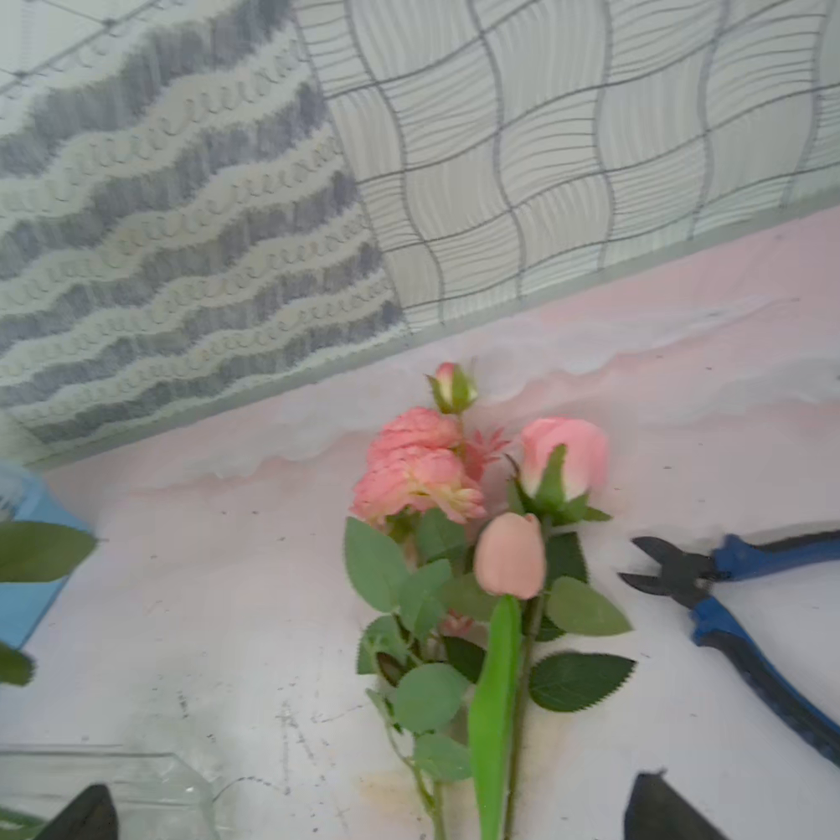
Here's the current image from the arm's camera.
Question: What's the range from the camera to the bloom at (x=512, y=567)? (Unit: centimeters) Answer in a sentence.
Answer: The estimated depth of the bloom at (x=512, y=567) from the camera is 28.7 centimeters.

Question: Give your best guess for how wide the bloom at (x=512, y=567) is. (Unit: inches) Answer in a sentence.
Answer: The real-world width of the bloom at (x=512, y=567) is close to 1.4 inches.

